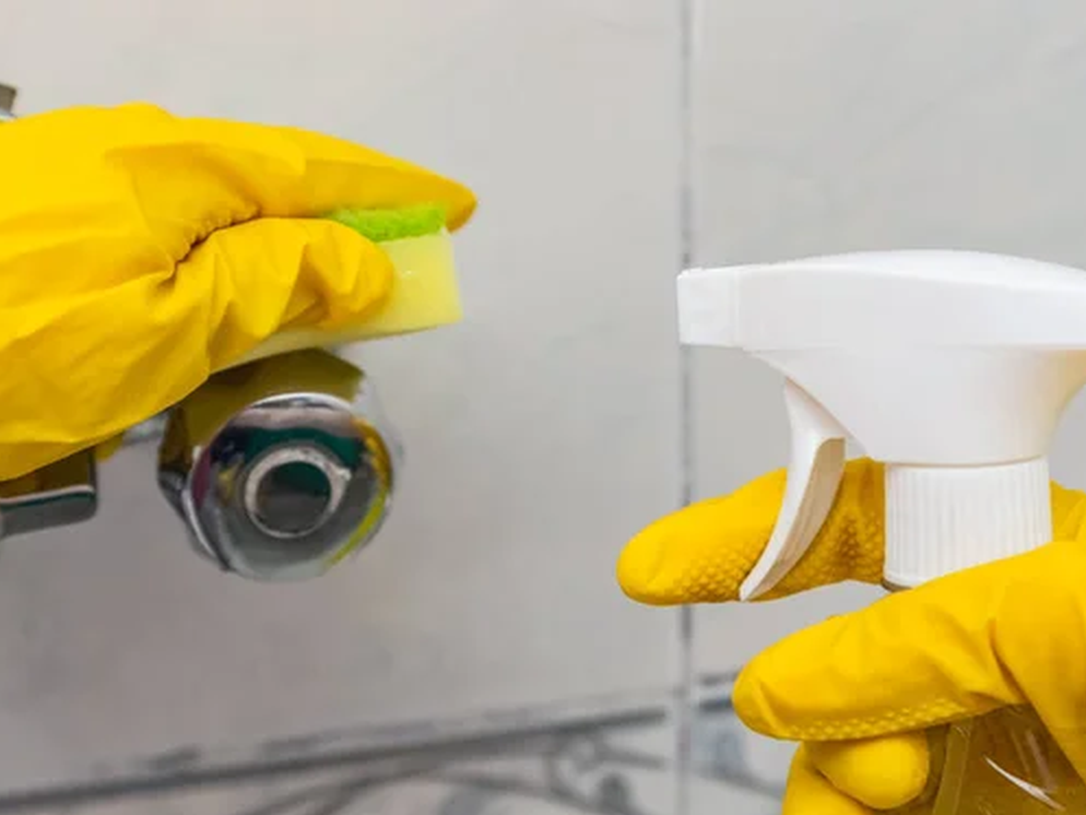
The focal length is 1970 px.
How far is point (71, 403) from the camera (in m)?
0.401
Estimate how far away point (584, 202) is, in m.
0.560
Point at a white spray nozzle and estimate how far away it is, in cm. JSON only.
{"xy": [918, 387], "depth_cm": 38.0}
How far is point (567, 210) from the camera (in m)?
0.560
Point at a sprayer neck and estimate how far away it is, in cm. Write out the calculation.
Location: (962, 516)
Endpoints: (888, 538), (1049, 494)
Size in pixels = √((1049 - 888)² + (538 - 494)²) = 167 px
Real size ≈ 3.3 cm
Distance = focal length × real size / size in pixels = 1970 × 3.3 / 167 = 38.9 cm
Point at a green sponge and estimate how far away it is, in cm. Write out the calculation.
Location: (411, 280)
Endpoints: (232, 365), (449, 234)
Size in pixels = √((449 - 232)² + (365 - 234)²) = 253 px
Real size ≈ 5.8 cm
Distance = focal length × real size / size in pixels = 1970 × 5.8 / 253 = 45.2 cm
